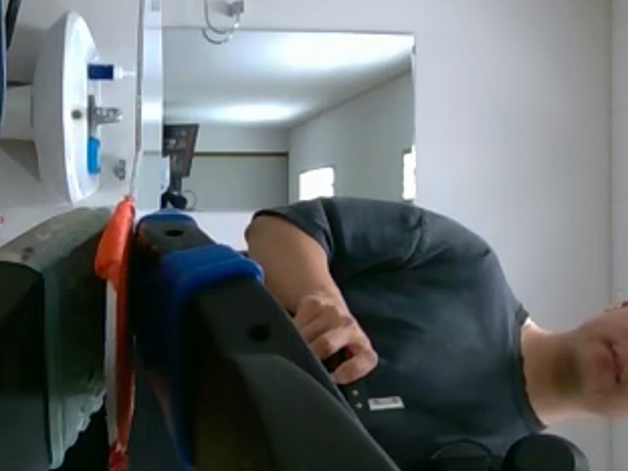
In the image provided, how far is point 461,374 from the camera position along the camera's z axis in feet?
3.599

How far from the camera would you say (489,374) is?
3.650 ft

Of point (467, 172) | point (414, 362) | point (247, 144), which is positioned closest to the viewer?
point (414, 362)

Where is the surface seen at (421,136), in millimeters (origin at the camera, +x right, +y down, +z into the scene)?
(342, -326, 2662)

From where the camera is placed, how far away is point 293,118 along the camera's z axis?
3.281m

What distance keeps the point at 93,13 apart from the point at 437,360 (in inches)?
73.06

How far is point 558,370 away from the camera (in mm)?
1137

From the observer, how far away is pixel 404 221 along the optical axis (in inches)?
43.73

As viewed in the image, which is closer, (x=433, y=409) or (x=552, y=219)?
(x=433, y=409)

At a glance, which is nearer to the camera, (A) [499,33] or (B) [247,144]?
(A) [499,33]

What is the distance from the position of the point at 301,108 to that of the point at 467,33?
0.768 meters

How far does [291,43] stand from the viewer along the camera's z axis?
8.611ft

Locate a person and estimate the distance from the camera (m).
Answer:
(455,326), 1.104 m

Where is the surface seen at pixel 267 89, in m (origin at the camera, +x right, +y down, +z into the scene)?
(-0.183, -0.558, 3.031)

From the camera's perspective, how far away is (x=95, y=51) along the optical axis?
2376 mm

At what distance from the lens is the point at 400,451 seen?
1.065m

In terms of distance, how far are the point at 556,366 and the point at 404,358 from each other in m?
0.219

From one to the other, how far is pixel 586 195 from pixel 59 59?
1.753 m
